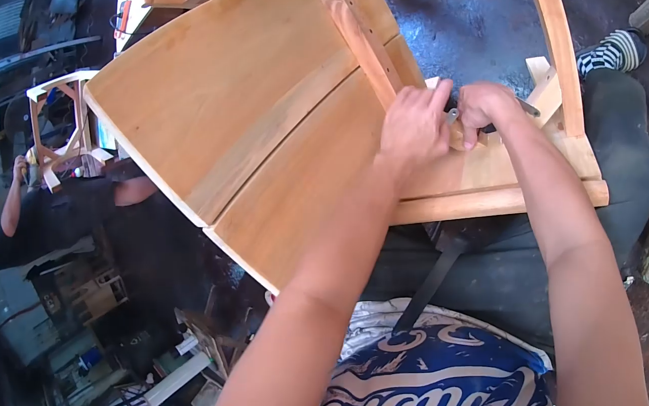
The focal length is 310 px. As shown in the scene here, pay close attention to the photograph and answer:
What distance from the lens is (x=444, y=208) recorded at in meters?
0.428

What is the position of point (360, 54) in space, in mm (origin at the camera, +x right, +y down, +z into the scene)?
(48, -237, 452)

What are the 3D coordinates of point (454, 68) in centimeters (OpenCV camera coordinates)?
(36.5, -41.5, 80.8)

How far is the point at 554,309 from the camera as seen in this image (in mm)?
211

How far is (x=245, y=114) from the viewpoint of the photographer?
1.071 feet

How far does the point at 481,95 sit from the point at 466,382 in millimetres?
364

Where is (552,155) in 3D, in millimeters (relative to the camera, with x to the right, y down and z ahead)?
(248, -62, 276)

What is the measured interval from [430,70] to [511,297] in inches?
29.01

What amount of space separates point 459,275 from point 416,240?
124 millimetres

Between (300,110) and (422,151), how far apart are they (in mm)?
174

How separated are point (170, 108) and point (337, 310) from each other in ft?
0.822

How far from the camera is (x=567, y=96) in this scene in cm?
33.8

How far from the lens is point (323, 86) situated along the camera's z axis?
406 mm

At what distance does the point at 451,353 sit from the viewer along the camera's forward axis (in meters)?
0.284

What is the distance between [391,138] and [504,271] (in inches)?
9.74

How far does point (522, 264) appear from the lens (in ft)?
1.174

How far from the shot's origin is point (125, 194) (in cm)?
163.3

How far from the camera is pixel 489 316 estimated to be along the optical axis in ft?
1.204
